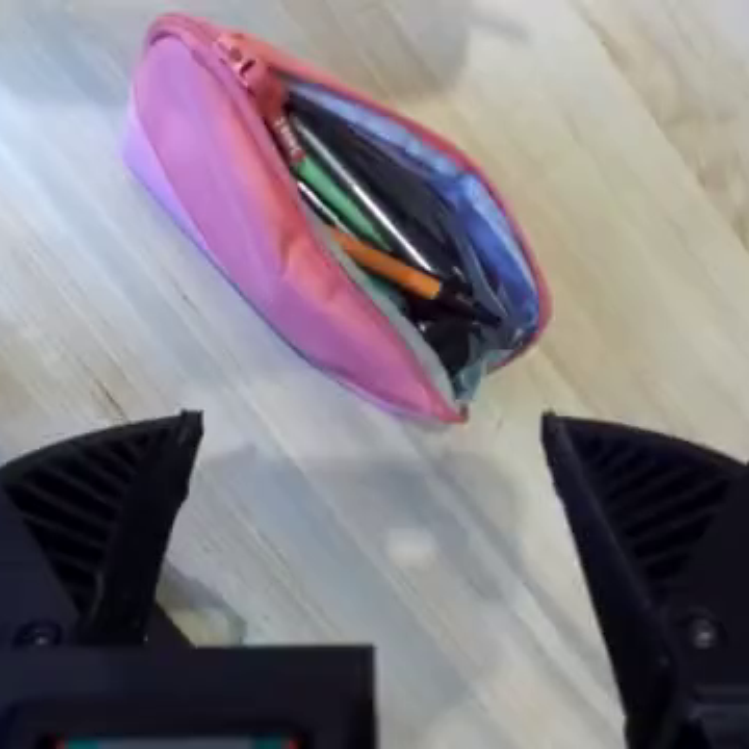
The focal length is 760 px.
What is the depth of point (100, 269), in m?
0.391
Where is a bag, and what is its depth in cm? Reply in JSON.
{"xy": [219, 82], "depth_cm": 31.1}
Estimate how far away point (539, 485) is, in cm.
42.2
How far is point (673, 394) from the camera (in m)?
0.435
